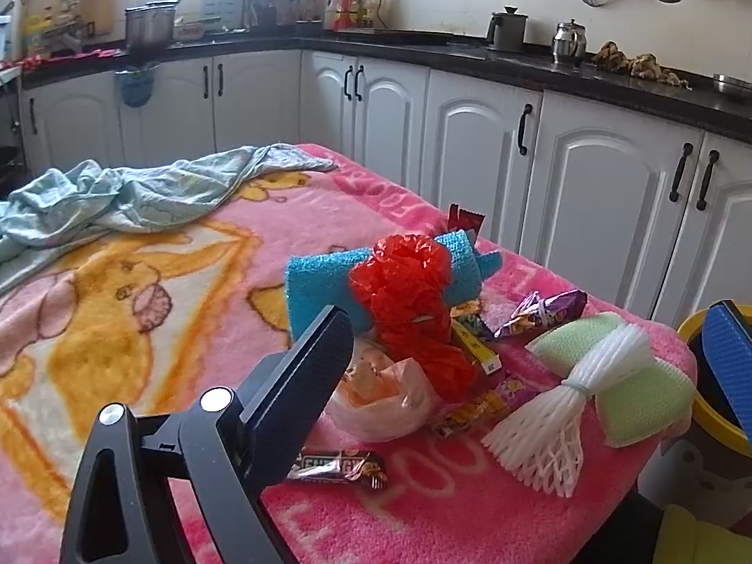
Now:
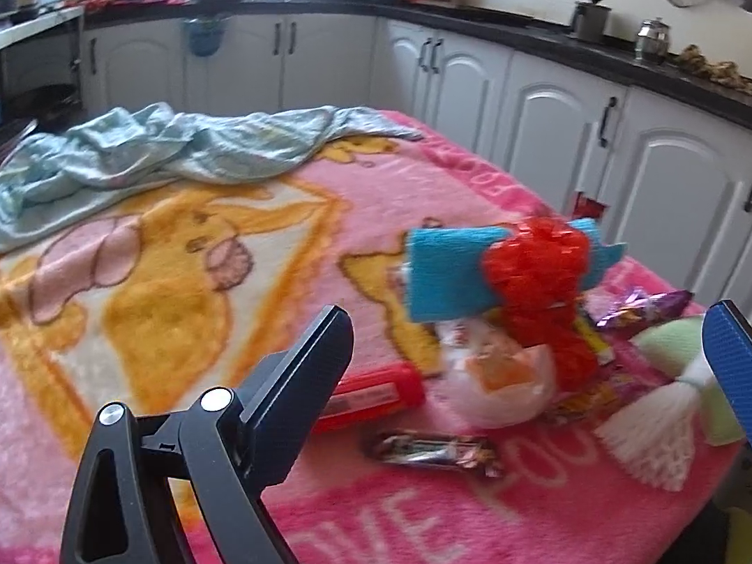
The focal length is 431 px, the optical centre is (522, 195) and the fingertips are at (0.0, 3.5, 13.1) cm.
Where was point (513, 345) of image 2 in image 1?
[386, 360]
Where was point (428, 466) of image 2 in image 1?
[317, 480]
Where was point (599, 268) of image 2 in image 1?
[470, 277]
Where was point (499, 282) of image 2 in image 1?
[364, 300]
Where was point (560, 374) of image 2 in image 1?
[435, 385]
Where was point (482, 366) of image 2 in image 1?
[352, 382]
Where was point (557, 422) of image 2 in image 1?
[443, 433]
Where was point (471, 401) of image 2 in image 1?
[343, 416]
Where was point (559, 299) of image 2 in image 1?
[422, 312]
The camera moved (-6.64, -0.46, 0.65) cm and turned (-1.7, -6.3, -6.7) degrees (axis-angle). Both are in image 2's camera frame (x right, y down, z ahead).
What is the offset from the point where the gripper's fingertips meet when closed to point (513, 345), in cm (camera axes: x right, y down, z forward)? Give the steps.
Same point in image 1: (386, 360)
Lens distortion: too large to triangulate
Estimated depth: about 26.2 cm
Right of the camera: about -0.5 cm
Down from the camera: about 9.5 cm
From the fingertips = (right, down, depth) - fingertips = (-0.5, 9.5, 26.2) - (0.0, 3.5, 13.1) = (-0.5, 6.0, 13.1) cm
Between the fingers? no
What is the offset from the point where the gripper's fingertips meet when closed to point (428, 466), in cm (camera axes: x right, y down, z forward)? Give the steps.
Same point in image 1: (317, 480)
Lens distortion: too large to triangulate
Estimated depth: about 21.0 cm
Right of the camera: about -5.5 cm
Down from the camera: about 15.7 cm
From the fingertips = (right, down, depth) - fingertips = (-5.5, 15.7, 21.0) - (0.0, 3.5, 13.1) = (-5.5, 12.2, 7.9) cm
Between the fingers? no
